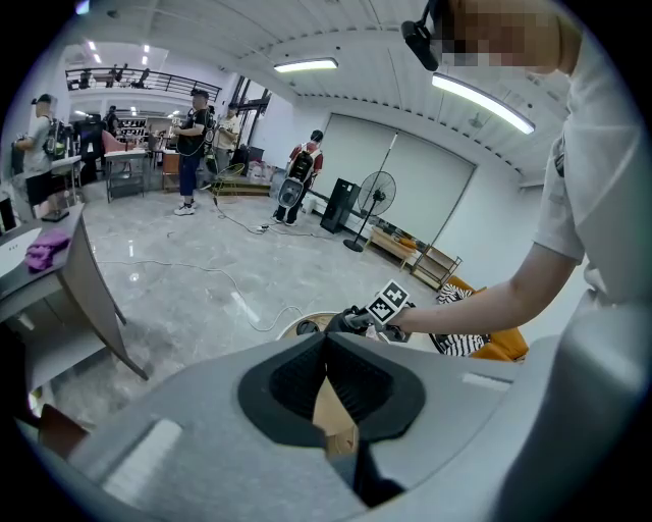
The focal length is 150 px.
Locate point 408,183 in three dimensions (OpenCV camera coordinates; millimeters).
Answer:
(1825, -1645, 2953)

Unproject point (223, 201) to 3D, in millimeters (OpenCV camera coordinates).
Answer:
(-1986, -1104, 2599)

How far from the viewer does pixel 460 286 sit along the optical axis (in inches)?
86.81

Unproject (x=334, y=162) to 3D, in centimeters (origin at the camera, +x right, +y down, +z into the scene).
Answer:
(24.9, -245.7, 359.9)

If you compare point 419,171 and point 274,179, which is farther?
point 274,179

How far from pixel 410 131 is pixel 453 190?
156.0 cm

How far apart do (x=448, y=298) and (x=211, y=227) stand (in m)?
3.628

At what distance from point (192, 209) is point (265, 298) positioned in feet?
6.539

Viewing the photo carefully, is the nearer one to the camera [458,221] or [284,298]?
[284,298]

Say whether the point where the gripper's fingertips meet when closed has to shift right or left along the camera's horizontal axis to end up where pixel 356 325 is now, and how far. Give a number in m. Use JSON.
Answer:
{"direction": "right", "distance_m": 0.091}

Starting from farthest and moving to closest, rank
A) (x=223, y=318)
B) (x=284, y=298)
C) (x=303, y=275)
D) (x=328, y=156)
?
(x=328, y=156), (x=303, y=275), (x=284, y=298), (x=223, y=318)

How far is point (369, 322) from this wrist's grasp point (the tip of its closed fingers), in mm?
357

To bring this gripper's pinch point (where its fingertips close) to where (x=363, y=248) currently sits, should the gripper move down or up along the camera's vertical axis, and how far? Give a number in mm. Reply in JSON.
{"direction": "up", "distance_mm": 247}

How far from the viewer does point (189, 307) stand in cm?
86.7

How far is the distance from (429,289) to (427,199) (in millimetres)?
1910

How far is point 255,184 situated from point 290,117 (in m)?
2.296

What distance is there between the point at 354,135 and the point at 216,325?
172.67 inches

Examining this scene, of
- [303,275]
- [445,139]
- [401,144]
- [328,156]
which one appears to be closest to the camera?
[303,275]

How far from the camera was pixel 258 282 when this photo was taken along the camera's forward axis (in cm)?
134.9

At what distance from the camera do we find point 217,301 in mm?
1017

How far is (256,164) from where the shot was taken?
3693 mm

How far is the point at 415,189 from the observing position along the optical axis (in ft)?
9.578

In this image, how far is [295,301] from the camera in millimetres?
1345

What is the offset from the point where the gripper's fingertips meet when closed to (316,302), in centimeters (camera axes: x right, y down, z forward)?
(-9.1, 37.1, 131.1)

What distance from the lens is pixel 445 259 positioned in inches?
109.40

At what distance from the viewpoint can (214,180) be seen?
273.0 centimetres

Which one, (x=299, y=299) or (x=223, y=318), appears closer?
(x=223, y=318)
